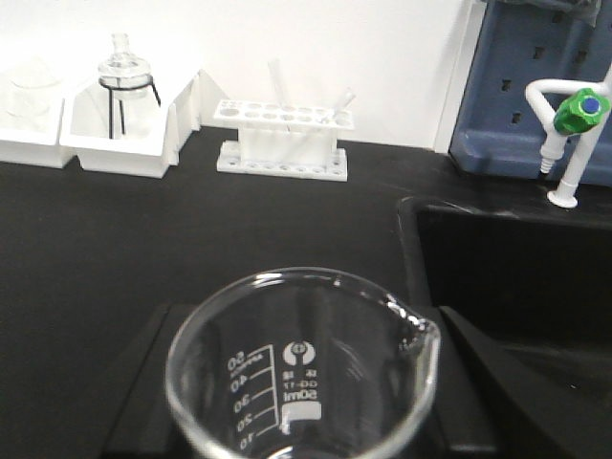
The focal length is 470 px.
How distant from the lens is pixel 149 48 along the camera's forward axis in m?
0.839

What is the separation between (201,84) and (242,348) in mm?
814

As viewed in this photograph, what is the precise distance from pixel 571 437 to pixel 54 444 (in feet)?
0.243

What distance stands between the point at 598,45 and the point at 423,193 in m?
0.353

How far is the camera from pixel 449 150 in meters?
0.876

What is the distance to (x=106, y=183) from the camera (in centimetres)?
72.8

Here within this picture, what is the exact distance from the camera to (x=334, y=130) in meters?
0.758

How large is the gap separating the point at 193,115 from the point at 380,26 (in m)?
0.361

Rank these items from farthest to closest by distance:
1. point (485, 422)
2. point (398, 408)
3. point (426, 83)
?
point (426, 83)
point (398, 408)
point (485, 422)

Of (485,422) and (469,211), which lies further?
(469,211)

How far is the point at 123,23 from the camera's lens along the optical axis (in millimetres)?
818

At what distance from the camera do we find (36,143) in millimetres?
708

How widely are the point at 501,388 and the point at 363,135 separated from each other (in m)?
0.840

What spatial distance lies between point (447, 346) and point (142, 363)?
0.063 m

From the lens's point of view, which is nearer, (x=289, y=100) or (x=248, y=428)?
(x=248, y=428)

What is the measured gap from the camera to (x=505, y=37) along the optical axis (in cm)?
75.4

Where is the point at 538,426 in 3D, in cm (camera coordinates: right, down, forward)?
(3.5, 3.2, 7.1)

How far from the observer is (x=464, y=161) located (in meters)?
0.807

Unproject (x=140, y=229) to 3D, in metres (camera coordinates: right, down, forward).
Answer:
(-0.224, 0.023, 0.642)

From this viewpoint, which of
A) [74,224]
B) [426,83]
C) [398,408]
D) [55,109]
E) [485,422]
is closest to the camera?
[485,422]

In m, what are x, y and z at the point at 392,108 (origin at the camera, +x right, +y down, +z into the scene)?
(0.158, -0.189, 0.865)

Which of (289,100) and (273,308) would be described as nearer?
(273,308)

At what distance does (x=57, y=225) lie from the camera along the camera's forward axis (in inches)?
25.19
